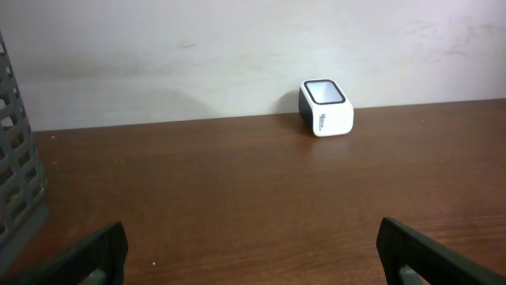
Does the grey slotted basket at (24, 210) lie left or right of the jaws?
left
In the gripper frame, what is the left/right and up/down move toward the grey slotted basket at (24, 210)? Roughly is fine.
left: 11 in, then down: 5 in
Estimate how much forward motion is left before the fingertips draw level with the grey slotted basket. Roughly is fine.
roughly 7 in
